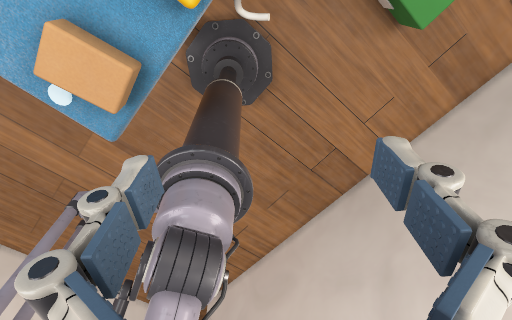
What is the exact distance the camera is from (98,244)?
0.290 ft

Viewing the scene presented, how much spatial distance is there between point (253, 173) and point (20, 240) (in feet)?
5.080

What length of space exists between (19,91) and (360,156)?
1.667 m

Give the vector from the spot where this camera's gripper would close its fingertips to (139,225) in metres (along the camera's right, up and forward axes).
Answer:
(-0.055, -0.026, -0.019)

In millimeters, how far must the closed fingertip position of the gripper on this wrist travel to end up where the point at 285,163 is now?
1374

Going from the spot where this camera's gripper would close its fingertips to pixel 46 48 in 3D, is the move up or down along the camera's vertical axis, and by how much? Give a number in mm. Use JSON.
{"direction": "up", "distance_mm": 166}

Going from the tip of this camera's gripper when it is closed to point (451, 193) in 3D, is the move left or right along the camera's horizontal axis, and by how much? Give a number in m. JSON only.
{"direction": "right", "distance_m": 0.063}

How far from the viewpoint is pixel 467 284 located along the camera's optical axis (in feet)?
0.223

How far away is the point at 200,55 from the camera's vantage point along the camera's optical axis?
1159 millimetres

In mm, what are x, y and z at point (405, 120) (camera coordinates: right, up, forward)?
(740, 196, 1387)

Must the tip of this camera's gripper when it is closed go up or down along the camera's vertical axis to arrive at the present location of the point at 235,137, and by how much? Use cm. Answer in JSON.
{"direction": "up", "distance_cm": 4.8}

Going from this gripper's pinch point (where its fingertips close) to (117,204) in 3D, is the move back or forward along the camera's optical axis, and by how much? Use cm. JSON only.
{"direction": "back", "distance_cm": 3.6}

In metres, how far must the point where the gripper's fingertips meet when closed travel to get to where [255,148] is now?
1.313

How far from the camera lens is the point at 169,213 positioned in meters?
0.356

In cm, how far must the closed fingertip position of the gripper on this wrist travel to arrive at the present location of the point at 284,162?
136.9

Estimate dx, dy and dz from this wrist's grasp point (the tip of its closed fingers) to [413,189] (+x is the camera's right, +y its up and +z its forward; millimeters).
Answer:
(54, -9, -35)

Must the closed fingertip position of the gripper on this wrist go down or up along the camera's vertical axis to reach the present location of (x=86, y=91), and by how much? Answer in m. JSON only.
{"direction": "up", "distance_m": 0.112}

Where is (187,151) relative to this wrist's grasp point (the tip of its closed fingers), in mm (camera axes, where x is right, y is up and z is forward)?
(-107, 15, 277)

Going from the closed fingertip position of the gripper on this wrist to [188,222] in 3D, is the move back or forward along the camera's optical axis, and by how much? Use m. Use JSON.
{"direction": "forward", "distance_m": 0.210}
